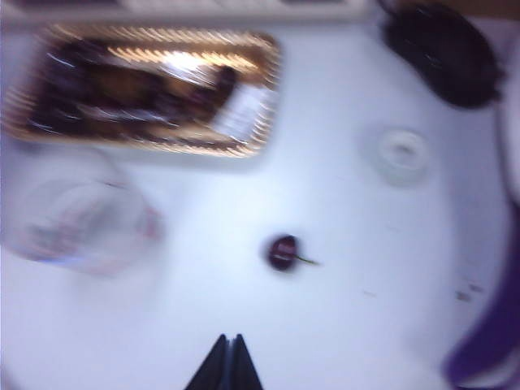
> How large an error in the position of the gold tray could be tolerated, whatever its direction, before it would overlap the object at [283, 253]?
74 mm
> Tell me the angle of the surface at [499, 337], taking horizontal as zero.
12 degrees
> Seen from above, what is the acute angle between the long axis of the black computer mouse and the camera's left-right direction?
58 degrees
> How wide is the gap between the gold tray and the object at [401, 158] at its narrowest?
93 mm
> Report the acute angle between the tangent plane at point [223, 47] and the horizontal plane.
18 degrees
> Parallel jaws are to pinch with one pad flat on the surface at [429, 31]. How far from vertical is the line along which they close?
39 degrees
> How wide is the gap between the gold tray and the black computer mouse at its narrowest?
105 mm
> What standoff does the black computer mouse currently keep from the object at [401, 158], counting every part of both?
52 mm
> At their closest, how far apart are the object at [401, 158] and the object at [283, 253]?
98 mm
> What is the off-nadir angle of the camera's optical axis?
22 degrees
